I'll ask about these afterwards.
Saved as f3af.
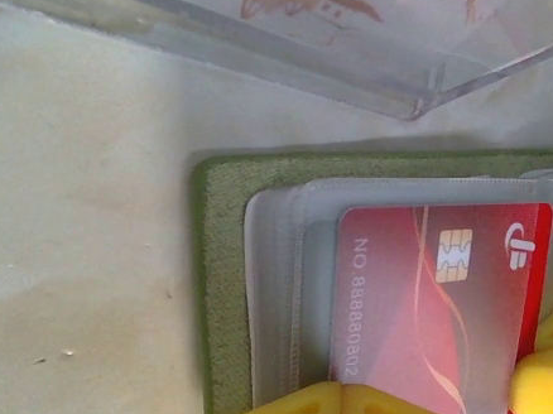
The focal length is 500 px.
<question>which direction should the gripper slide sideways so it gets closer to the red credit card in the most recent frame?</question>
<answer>right</answer>
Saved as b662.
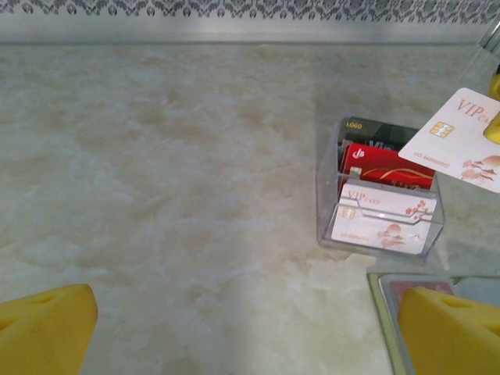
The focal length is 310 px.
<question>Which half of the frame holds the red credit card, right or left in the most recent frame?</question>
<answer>right</answer>
